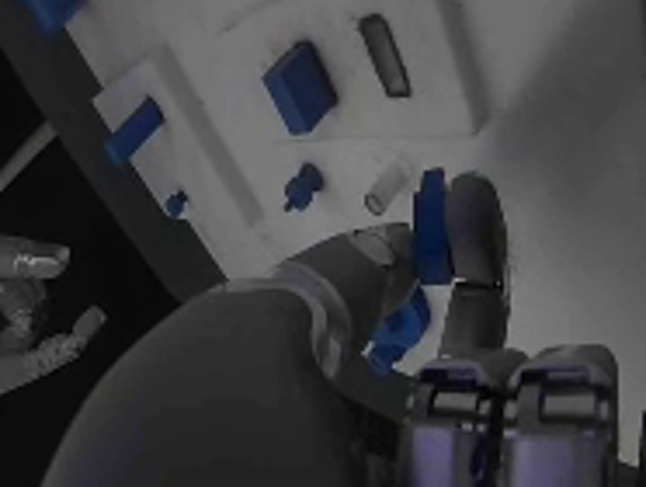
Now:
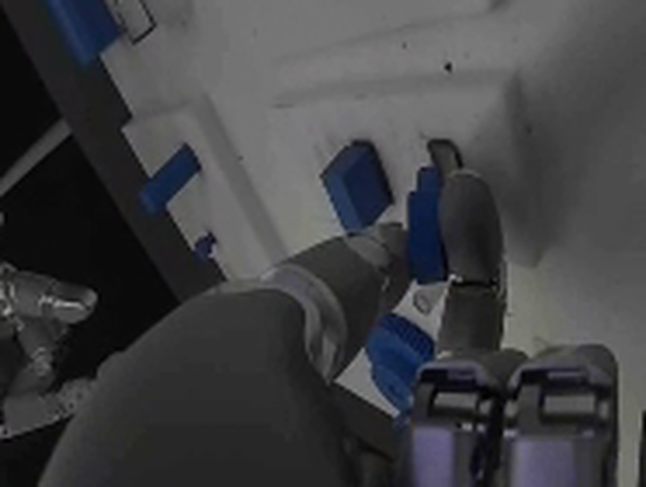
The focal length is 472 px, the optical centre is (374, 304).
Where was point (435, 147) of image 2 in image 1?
[366, 26]
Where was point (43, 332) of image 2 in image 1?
[20, 293]
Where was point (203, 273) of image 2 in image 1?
[176, 236]
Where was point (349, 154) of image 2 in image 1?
[289, 56]
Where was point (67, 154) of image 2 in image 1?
[51, 154]
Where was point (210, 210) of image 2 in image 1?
[174, 160]
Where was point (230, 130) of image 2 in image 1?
[189, 72]
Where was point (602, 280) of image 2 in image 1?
[544, 141]
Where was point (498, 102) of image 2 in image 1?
out of view
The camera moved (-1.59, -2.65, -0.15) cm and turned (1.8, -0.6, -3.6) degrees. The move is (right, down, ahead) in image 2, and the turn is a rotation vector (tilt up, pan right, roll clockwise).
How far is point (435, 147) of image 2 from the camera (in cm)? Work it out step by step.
Match in image 1: (366, 26)
Lens distortion: too large to triangulate
Depth ≈ 14.3 cm
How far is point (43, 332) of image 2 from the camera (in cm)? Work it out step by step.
Match in image 1: (20, 293)
Lens distortion: too large to triangulate
Depth ≈ 30.3 cm
